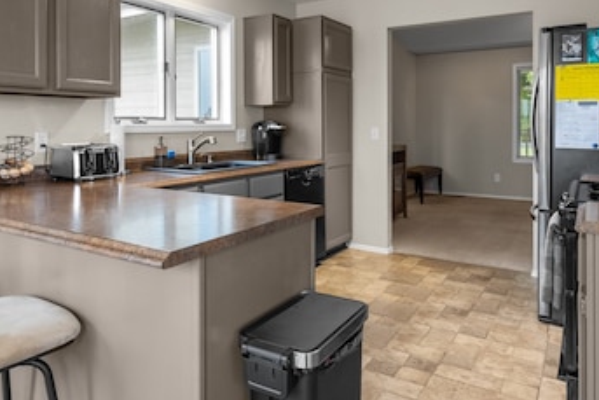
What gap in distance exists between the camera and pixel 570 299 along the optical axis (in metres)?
2.14

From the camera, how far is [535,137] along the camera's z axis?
127 inches

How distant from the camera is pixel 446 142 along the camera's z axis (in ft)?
27.3

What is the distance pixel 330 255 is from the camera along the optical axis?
15.1ft

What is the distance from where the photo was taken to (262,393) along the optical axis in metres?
1.42

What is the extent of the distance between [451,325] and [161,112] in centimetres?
243

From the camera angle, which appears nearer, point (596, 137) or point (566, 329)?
point (566, 329)

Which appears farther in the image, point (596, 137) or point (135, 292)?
point (596, 137)

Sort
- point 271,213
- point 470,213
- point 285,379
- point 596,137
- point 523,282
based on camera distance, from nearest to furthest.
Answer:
point 285,379 < point 271,213 < point 596,137 < point 523,282 < point 470,213

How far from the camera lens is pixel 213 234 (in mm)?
1289

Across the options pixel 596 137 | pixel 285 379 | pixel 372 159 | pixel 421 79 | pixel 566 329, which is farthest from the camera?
pixel 421 79

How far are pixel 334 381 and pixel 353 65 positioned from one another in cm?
376

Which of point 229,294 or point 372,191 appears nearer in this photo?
point 229,294

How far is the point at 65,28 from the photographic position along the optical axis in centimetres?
239

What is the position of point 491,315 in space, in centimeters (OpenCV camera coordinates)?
(119, 70, 328)

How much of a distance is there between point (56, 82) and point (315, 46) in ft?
8.03

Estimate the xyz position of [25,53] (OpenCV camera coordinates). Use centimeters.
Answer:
(-133, -71, 224)

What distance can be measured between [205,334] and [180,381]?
0.16 meters

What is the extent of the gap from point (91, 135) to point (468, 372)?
2.47 meters

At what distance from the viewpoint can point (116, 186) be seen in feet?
8.11

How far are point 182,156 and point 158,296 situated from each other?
2.50 meters

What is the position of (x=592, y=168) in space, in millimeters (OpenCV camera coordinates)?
(1733, -203, 3006)

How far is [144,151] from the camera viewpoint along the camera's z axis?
11.1 ft
